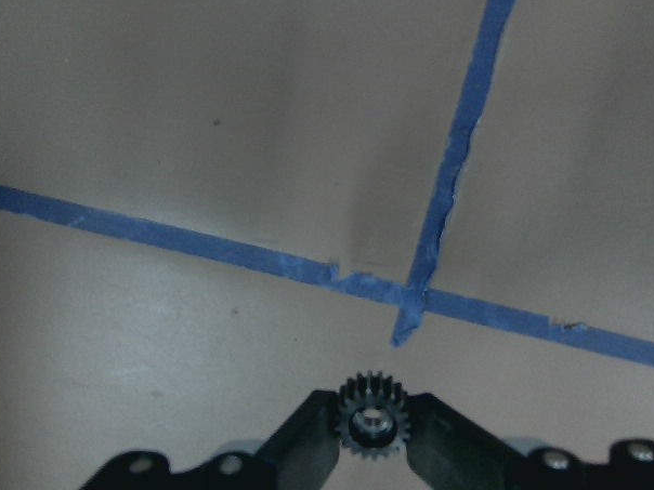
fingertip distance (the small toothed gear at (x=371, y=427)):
0.016 m
